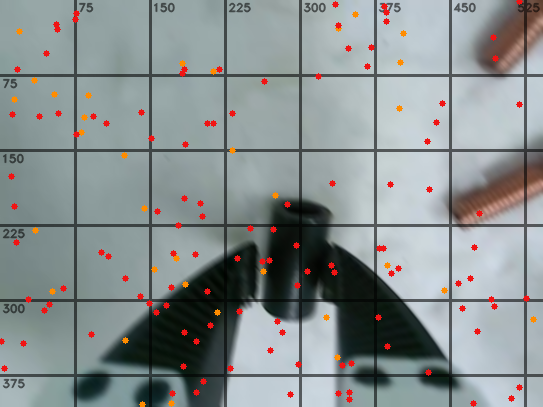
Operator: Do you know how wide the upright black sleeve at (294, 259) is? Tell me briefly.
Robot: Approximately 0.7 inches.
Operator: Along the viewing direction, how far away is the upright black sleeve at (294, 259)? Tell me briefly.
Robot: Depth: 4.6 inches.
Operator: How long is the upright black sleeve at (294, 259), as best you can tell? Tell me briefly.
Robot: Roughly 1.6 inches.
